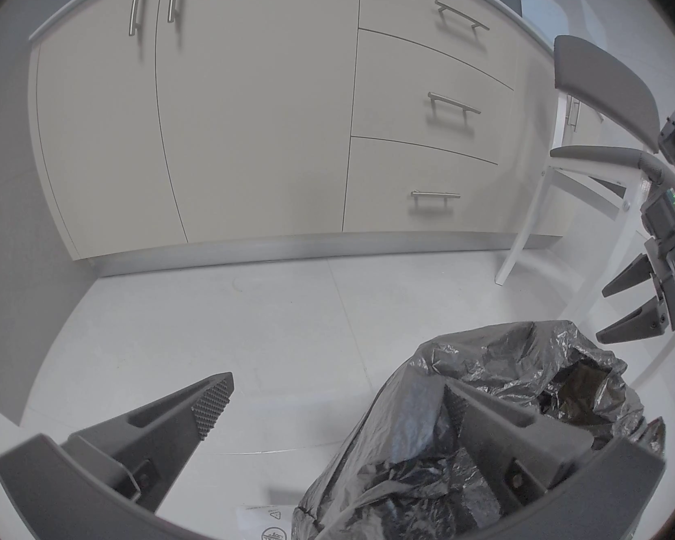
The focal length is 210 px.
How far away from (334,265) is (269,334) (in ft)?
0.925

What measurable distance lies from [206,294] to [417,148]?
0.612 meters

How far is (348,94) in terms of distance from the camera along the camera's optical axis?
0.338m

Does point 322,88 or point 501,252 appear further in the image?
point 501,252

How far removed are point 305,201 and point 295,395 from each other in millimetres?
390

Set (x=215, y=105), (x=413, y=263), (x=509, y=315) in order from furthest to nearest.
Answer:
(x=413, y=263) > (x=509, y=315) > (x=215, y=105)

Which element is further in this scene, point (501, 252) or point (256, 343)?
point (501, 252)

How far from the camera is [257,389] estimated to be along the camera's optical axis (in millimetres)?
299

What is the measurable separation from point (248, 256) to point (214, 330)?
0.245 m

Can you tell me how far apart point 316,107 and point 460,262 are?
2.112ft

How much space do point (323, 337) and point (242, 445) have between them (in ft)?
0.777

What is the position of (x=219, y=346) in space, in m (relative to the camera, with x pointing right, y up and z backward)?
(-0.225, -0.147, -0.352)

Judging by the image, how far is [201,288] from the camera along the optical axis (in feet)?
1.552

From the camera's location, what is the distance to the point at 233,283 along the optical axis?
50.2cm

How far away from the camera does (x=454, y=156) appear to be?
45.8 centimetres

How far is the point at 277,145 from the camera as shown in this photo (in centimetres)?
36.9

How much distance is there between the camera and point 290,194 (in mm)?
438

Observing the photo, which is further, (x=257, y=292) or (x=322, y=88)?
(x=257, y=292)

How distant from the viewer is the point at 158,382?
0.265 meters

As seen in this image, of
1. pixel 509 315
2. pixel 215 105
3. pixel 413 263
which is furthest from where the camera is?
pixel 413 263

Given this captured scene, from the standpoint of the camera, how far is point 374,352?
1.248 feet

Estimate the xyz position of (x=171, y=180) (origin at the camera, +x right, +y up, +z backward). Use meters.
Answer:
(-0.347, 0.191, -0.344)

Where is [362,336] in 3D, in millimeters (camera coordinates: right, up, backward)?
(51, -133, -409)
